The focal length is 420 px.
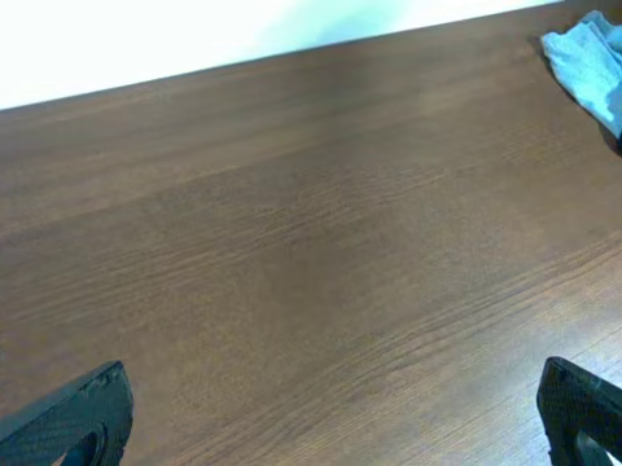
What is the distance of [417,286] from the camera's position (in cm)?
44.4

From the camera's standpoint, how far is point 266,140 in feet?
1.631

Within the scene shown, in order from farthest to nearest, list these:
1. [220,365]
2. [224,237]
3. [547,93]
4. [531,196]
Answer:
1. [547,93]
2. [531,196]
3. [224,237]
4. [220,365]

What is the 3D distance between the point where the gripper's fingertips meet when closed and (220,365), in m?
0.313

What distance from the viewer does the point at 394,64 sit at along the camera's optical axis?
58.7cm

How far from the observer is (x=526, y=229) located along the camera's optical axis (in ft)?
1.633

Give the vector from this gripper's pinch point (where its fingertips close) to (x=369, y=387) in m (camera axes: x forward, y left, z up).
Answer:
(0.298, -0.051, -0.112)

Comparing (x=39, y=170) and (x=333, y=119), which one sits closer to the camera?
(x=39, y=170)

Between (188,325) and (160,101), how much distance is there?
0.266m

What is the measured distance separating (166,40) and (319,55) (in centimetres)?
19.9

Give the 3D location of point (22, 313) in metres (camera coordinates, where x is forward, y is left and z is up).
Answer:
(0.380, 0.250, -0.071)

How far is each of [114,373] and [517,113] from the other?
630 mm

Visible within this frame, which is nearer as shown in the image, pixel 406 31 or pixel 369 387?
pixel 369 387

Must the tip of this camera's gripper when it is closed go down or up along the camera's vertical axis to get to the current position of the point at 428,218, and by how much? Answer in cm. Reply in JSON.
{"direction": "up", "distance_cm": 5.1}

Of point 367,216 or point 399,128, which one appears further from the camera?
point 399,128

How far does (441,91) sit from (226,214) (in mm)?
350

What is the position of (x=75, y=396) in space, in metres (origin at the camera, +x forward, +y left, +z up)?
(0.079, 0.043, -0.030)

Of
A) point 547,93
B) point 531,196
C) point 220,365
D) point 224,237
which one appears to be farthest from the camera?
point 547,93

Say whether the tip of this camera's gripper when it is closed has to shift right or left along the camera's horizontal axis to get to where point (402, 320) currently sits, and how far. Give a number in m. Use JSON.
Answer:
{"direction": "right", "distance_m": 0.089}

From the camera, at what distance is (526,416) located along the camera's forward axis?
1.316ft

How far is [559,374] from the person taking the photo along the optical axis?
84 mm

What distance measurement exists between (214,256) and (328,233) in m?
0.121

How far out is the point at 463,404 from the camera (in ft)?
1.304

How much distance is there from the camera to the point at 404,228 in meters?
0.473

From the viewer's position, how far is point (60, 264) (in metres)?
0.403

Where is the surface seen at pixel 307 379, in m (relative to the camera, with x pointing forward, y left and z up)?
(0.389, 0.002, -0.136)

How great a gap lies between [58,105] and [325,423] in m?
0.436
